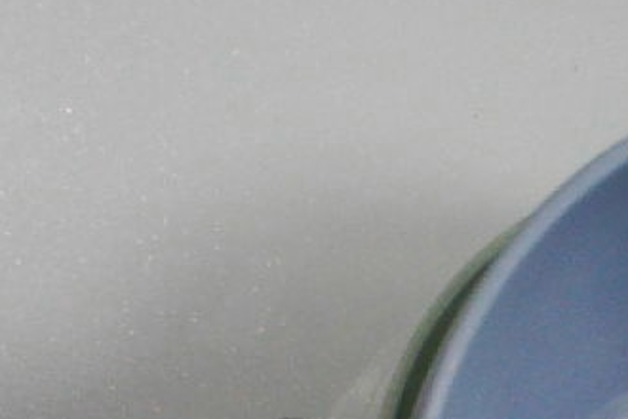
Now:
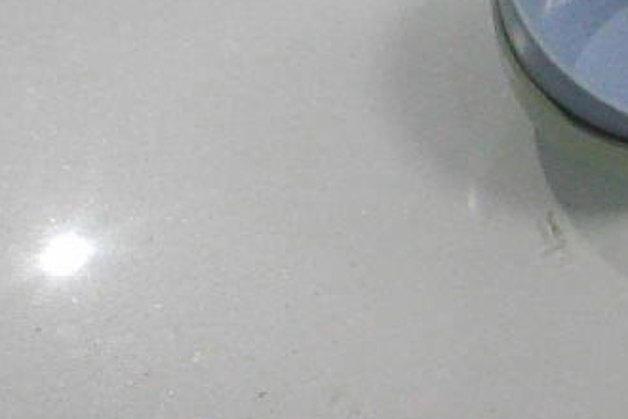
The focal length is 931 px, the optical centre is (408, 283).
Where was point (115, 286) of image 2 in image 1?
out of view
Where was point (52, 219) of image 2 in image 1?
out of view
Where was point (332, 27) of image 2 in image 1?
[51, 385]
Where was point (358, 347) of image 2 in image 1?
out of view
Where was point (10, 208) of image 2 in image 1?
out of view
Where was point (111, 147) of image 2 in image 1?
out of view
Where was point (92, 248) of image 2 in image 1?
out of view
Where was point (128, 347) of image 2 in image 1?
out of view
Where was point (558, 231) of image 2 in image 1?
out of view
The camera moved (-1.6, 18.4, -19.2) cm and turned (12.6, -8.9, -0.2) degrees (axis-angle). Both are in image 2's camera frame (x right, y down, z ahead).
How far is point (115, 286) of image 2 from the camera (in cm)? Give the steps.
Same point in image 1: out of view, so can't triangulate
Depth ≈ 36.1 cm
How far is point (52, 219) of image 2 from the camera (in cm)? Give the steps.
Same point in image 1: out of view, so can't triangulate
Depth ≈ 37.2 cm
